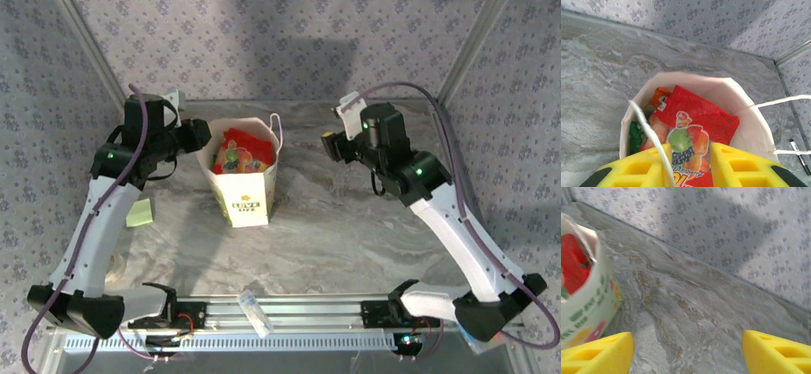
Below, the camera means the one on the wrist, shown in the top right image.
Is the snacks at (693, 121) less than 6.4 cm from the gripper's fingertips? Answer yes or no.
no

